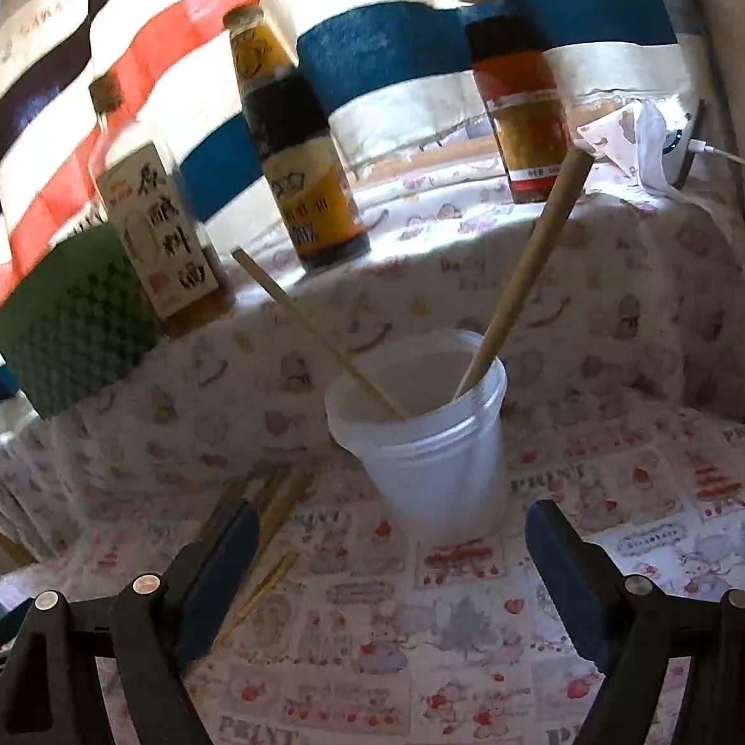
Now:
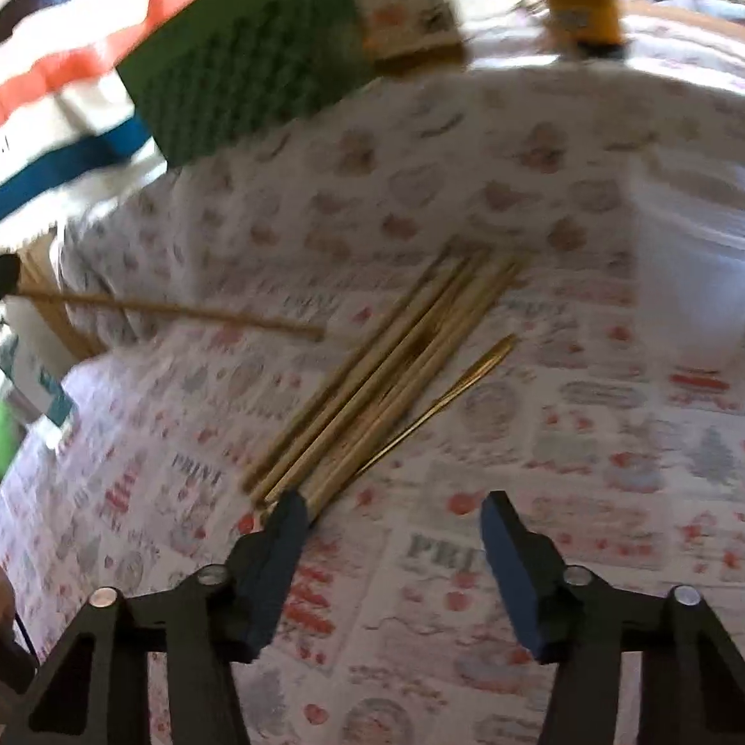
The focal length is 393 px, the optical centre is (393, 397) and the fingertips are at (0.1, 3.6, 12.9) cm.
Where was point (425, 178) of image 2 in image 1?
[215, 421]
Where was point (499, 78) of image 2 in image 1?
[247, 321]
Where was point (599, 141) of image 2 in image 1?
[340, 351]
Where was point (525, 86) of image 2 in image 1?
[266, 323]
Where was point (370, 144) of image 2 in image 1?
[170, 399]
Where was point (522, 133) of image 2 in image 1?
[275, 366]
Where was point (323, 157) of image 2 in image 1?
[142, 411]
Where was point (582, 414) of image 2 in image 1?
[339, 613]
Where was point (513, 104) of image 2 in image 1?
[260, 343]
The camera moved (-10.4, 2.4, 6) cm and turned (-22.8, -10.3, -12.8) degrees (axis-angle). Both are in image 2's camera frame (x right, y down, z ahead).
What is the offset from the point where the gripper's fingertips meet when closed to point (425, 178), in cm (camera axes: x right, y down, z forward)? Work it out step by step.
Match in image 1: (215, 421)
Lens distortion: too large to triangulate
Estimated depth ≈ 25.3 cm
Right of the camera ≈ 2.3 cm
Down from the camera ≈ -15.9 cm
From the fingertips = (right, down, depth) − fingertips = (2.3, -15.9, 25.3) − (0.1, 3.6, 12.9) = (2.2, -19.5, 12.4) cm
Would the fingertips close on that exact spot? no
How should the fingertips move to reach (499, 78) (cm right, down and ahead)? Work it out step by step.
Match in image 1: (247, 321)
Lens distortion: too large to triangulate
Estimated depth ≈ 18.0 cm
Right of the camera ≈ 6.7 cm
Down from the camera ≈ -20.1 cm
From the fingertips = (right, down, depth) − fingertips = (6.7, -20.1, 18.0) − (0.1, 3.6, 12.9) = (6.6, -23.7, 5.1) cm
Would the fingertips close on that exact spot? no
